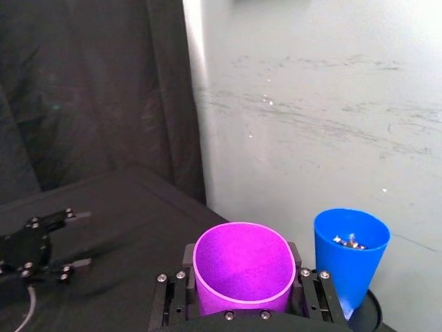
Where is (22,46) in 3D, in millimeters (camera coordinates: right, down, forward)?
(-471, -284, 639)

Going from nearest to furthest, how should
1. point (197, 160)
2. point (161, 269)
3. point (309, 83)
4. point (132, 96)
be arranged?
point (161, 269), point (309, 83), point (132, 96), point (197, 160)

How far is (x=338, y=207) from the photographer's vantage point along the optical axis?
653mm

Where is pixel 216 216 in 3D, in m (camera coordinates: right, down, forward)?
(-0.009, 0.106, 0.581)

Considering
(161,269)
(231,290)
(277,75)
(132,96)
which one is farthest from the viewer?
(132,96)

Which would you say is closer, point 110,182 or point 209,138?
point 110,182

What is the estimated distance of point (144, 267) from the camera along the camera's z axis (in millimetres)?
454

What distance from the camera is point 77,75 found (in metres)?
0.716

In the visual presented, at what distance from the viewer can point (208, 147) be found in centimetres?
104.8

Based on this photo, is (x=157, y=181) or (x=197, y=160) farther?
(x=197, y=160)

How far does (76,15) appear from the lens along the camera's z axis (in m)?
0.670

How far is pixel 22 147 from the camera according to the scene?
2.213 ft

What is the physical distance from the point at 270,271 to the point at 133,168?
29.80 inches

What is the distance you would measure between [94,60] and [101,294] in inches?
23.35

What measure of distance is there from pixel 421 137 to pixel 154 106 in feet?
2.245

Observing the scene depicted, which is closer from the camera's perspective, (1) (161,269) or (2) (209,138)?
(1) (161,269)

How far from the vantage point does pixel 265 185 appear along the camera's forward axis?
2.790 feet

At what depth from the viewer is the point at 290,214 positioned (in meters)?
0.798

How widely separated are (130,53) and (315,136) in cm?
54.8

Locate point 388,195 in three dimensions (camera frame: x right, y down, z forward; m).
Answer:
(0.340, 0.060, 0.549)

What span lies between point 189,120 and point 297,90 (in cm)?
40.2

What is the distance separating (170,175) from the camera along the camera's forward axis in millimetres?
953

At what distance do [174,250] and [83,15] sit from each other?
0.618 meters
